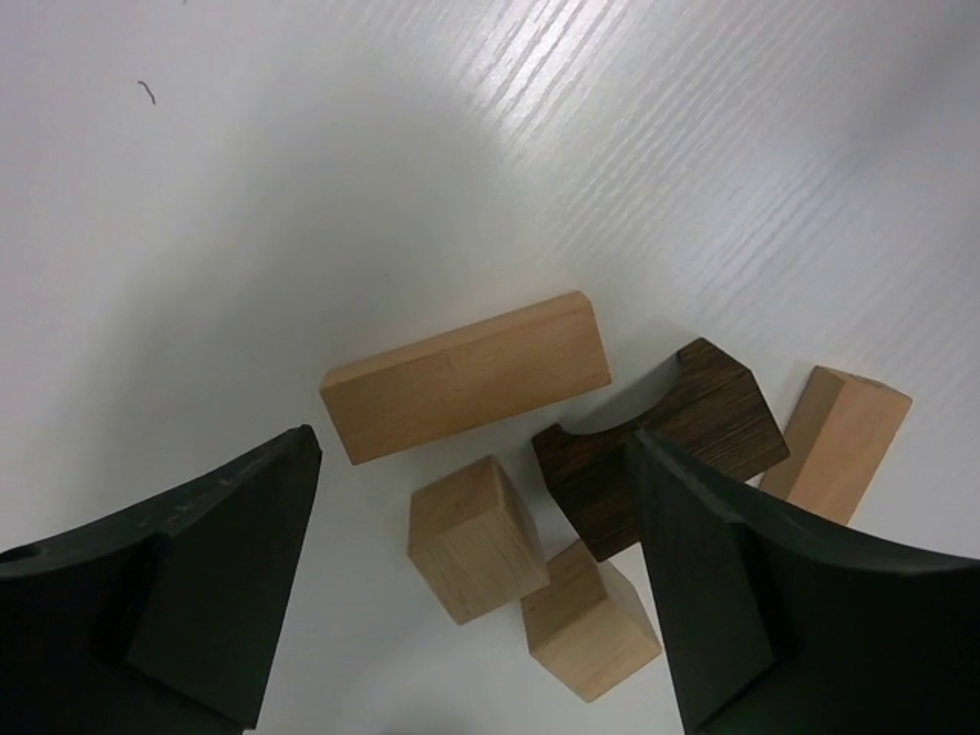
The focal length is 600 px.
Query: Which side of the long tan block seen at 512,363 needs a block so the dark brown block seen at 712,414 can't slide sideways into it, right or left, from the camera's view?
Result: right
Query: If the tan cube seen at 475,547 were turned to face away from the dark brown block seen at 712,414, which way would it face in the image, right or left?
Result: left
